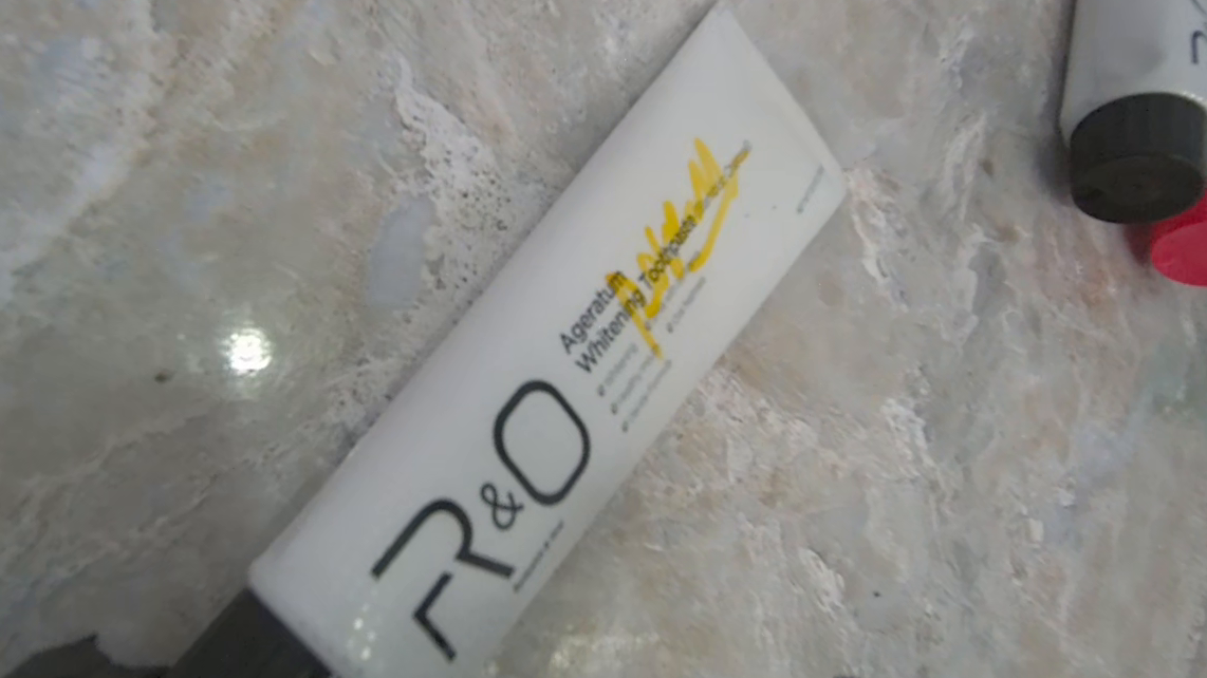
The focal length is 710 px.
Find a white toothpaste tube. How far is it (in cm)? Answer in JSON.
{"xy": [383, 600], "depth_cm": 10.5}
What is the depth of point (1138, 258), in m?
0.213
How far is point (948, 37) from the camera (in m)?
0.189
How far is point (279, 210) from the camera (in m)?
0.113
